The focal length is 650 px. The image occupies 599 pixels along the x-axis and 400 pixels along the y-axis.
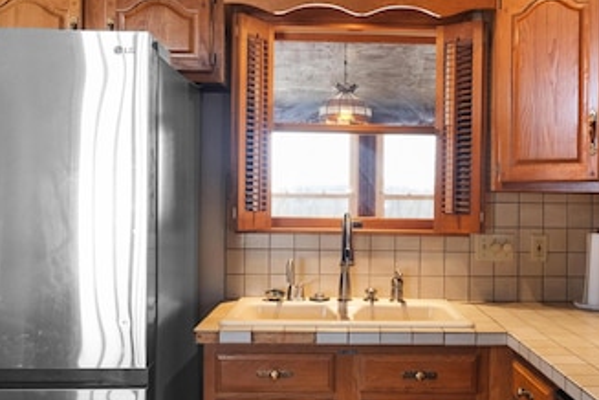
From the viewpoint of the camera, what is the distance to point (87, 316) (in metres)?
1.81

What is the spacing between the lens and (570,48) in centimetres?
206

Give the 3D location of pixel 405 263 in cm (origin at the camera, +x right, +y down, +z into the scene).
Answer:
(43, 25, 256)

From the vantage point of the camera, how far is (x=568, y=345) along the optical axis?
5.74ft

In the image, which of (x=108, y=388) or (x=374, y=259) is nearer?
(x=108, y=388)

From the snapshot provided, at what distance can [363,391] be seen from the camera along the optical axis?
201 centimetres

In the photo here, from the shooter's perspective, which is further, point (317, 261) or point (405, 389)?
point (317, 261)

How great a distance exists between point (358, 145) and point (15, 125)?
4.09 feet

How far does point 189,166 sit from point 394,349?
3.15ft

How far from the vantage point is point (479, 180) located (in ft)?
7.88

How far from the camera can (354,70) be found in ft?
8.36

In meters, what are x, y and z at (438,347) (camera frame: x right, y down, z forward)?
(0.44, 0.46, 1.99)

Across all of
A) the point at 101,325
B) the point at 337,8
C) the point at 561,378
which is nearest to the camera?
the point at 561,378

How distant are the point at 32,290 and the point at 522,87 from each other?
1.67m

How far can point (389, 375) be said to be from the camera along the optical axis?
200cm

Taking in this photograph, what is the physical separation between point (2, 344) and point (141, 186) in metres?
0.57

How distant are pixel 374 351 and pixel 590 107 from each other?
1.04 metres

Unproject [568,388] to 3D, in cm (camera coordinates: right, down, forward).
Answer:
(63, 44, 144)

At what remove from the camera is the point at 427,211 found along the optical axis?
2546 millimetres

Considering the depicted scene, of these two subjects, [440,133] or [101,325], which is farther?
[440,133]

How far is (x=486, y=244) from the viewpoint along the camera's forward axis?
2.53 metres

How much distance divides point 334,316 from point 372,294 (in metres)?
0.25

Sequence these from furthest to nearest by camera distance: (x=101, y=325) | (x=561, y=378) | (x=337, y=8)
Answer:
(x=337, y=8)
(x=101, y=325)
(x=561, y=378)
